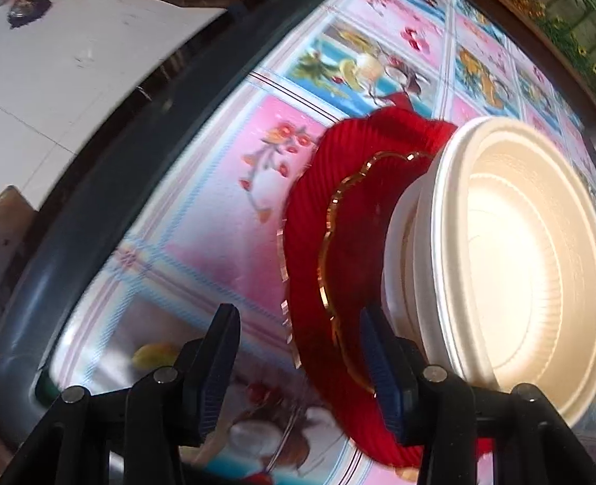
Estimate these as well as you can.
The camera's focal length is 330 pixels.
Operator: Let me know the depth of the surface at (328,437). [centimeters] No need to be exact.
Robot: approx. 14 cm
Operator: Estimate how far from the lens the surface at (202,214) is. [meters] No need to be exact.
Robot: approx. 0.16 m
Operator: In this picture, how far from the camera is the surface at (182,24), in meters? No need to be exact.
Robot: approx. 1.14 m
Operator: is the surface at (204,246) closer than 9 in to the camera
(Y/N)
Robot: Y
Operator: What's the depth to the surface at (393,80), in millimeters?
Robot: approx. 256 mm
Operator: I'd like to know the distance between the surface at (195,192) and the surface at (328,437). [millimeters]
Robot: approx. 145 mm
